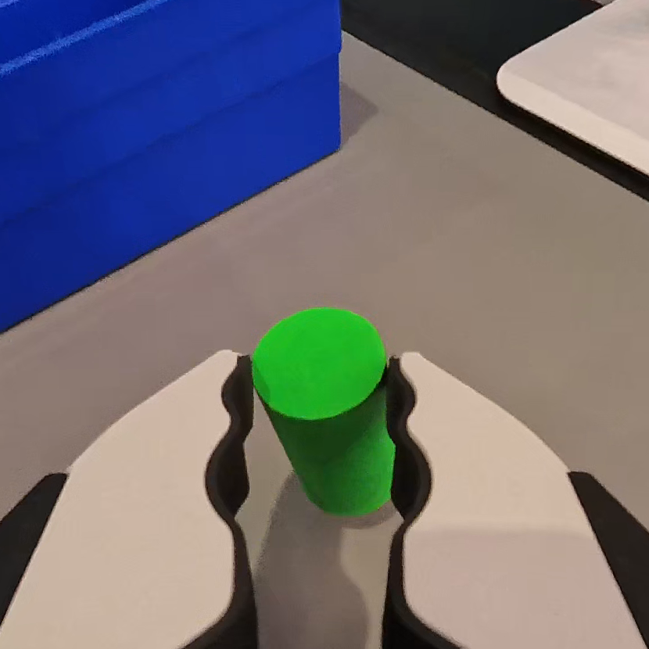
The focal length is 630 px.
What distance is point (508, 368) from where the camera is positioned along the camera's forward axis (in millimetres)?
235

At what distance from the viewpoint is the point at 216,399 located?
11.0cm

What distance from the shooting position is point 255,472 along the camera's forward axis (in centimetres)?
22.0

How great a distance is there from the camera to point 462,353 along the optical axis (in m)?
0.242

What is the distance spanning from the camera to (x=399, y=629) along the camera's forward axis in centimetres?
7.0

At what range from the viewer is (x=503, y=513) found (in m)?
0.085

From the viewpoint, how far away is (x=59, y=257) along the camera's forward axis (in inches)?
10.86

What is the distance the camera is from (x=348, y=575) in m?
0.192

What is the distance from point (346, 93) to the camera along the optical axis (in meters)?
0.371
